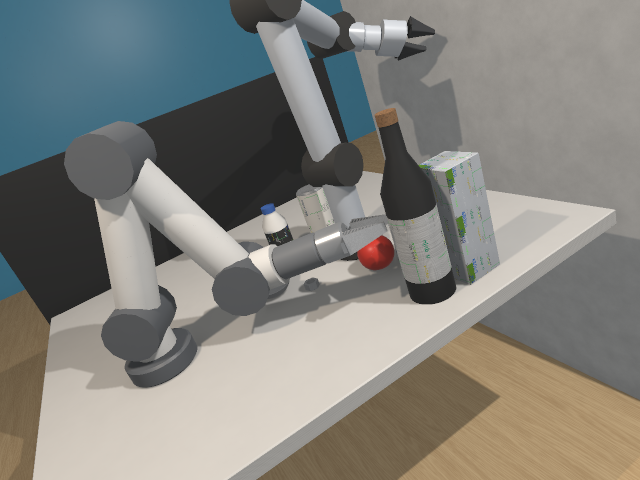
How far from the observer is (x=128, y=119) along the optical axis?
3739mm

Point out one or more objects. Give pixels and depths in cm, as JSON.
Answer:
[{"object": "bottle", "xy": [275, 226], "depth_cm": 100.0}]

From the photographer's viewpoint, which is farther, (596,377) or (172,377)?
(596,377)

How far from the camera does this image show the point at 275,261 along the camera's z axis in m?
0.743

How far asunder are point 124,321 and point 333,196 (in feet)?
1.437

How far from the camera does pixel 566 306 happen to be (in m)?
1.191

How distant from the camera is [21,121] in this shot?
3.433 m

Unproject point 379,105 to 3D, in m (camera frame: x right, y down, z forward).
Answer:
(0.192, -0.435, 1.485)

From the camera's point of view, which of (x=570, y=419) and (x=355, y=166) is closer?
(x=355, y=166)

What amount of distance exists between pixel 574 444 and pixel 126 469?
3.251 ft

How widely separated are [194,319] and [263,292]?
0.856 feet

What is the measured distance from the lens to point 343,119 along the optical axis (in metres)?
4.562

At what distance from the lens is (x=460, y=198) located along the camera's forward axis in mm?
682

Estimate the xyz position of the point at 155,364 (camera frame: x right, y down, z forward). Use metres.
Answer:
(-0.272, 0.206, 0.758)

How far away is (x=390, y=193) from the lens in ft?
2.159

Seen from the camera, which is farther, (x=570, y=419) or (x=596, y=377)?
(x=596, y=377)

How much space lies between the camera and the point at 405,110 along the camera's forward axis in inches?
54.45

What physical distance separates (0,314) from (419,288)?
3635 millimetres
